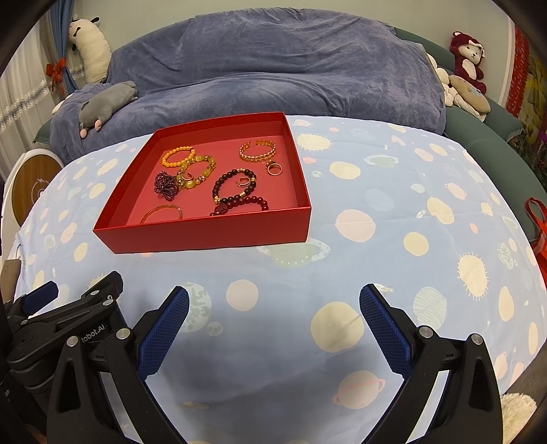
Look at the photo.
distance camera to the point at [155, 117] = 740 millimetres
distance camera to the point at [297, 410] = 118 millimetres
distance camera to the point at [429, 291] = 170 millimetres
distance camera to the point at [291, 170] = 281 millimetres
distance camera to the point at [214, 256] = 210 millimetres
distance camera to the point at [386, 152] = 331 millimetres
